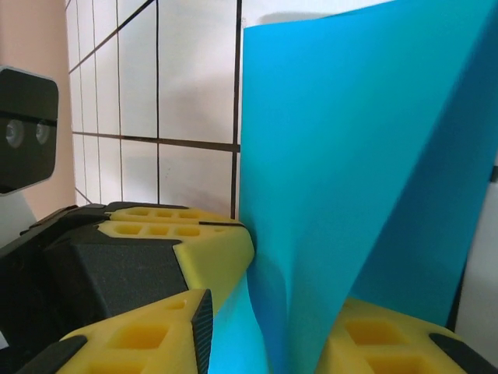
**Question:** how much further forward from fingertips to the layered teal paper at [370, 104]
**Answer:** approximately 0.8in

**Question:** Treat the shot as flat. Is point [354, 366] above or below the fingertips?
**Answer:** below

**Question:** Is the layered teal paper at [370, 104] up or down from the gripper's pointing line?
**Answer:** up

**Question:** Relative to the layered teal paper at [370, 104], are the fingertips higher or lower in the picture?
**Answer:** lower

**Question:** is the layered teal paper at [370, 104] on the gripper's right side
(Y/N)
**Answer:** Y

